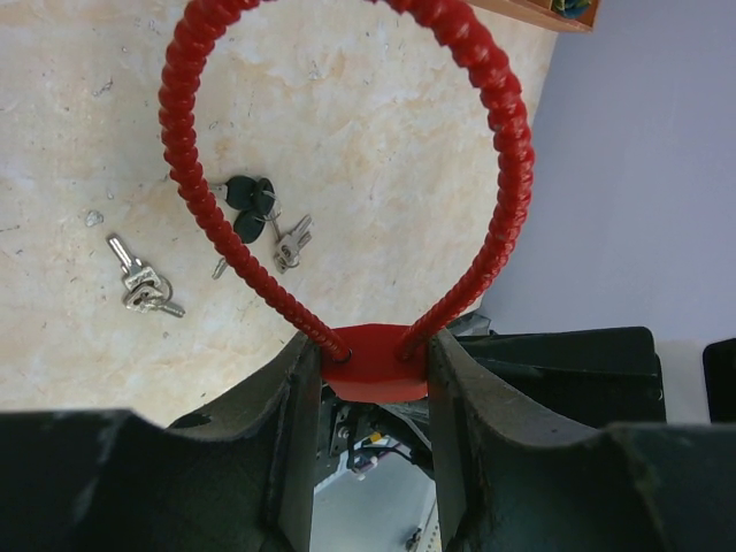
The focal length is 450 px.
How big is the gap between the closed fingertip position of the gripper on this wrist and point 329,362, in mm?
20

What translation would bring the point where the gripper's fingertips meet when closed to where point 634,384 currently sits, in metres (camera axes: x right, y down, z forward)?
(0.108, 0.026, 0.037)

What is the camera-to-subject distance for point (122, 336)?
267mm

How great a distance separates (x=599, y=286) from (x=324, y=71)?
1.779ft

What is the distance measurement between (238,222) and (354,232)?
0.435 ft

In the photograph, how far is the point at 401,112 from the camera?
404 mm

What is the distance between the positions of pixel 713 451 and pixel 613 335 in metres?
0.181

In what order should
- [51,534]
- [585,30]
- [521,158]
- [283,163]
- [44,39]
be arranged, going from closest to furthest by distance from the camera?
[51,534], [521,158], [44,39], [283,163], [585,30]

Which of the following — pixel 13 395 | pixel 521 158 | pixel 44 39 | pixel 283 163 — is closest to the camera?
pixel 521 158

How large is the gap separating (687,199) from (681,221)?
0.097ft

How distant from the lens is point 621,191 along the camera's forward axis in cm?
64.2

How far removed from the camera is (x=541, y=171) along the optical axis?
2.300ft

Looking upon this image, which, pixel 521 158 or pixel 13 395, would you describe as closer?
pixel 521 158

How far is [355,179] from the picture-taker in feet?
1.269

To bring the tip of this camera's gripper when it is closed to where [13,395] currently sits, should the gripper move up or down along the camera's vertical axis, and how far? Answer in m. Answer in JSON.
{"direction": "down", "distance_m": 0.042}

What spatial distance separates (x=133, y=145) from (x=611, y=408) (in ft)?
0.858

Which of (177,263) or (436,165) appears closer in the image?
(177,263)

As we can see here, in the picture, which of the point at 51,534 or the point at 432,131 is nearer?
the point at 51,534

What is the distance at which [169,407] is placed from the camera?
313mm

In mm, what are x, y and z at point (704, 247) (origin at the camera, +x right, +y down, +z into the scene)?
(442, -39, 594)

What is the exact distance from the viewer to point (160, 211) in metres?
0.258

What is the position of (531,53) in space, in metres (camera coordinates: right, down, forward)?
(0.204, -0.288, 0.575)

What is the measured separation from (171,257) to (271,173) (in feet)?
0.292

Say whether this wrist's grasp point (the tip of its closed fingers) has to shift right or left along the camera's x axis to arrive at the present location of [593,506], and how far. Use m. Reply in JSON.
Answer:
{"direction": "right", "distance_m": 0.019}

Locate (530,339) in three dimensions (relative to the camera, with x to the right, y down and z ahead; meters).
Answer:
(0.068, 0.028, 0.196)

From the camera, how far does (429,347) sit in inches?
4.97

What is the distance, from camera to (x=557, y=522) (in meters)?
0.047
